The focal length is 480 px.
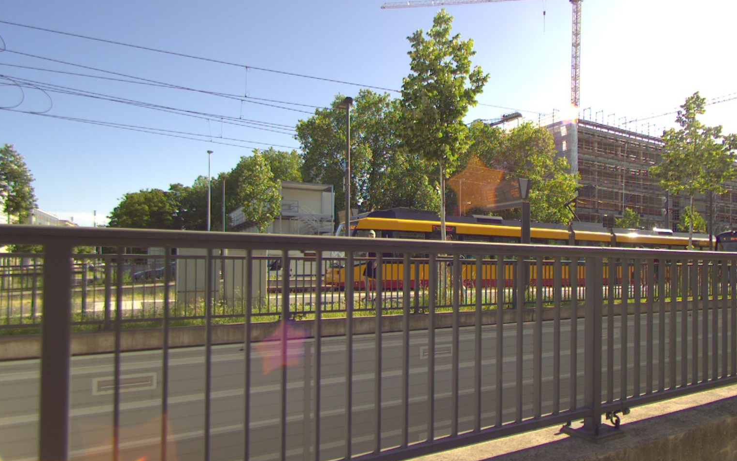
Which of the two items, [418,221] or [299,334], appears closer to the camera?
[299,334]

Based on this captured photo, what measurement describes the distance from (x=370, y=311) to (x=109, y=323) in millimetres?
3958

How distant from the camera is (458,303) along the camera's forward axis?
9921mm

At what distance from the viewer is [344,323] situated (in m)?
7.97

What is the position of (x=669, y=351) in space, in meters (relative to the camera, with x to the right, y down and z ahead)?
(8.10, 3.11, 12.12)

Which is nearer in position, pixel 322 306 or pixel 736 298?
pixel 736 298

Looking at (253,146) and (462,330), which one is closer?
(462,330)

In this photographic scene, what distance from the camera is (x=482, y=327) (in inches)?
363

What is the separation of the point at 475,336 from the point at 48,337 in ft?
22.4

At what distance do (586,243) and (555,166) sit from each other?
5782 centimetres

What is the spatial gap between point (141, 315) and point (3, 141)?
1640cm

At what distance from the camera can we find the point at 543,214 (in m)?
32.9

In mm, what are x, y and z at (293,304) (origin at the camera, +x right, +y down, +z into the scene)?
(-1238, 1199, 8034)

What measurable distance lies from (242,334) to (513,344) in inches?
213

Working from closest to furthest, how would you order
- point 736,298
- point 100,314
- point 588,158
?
point 736,298, point 100,314, point 588,158

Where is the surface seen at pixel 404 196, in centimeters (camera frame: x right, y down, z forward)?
(457, -402, 5842)

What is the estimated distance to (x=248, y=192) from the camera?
24825mm

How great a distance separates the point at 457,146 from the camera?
36.4 feet

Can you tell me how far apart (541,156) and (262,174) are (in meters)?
38.9

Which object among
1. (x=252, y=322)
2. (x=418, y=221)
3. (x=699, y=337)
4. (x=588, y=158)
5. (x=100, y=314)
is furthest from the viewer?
(x=588, y=158)

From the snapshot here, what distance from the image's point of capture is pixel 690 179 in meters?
15.0

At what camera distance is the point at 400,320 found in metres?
8.48

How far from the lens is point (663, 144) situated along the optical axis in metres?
15.5
